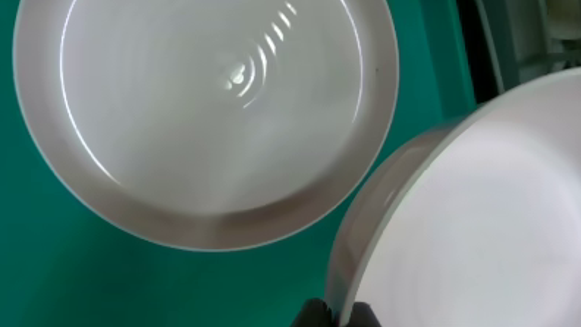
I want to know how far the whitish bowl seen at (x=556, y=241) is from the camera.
Around 13.6 centimeters.

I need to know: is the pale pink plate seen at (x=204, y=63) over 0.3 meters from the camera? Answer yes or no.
No

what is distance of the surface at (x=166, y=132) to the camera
25.8 centimeters, roughly.

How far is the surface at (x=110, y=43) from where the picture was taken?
Approximately 24.8 centimeters.

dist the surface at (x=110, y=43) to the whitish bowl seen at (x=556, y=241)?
My estimate is 22.0 centimeters.

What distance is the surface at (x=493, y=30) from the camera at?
It's 24.4 centimeters away.

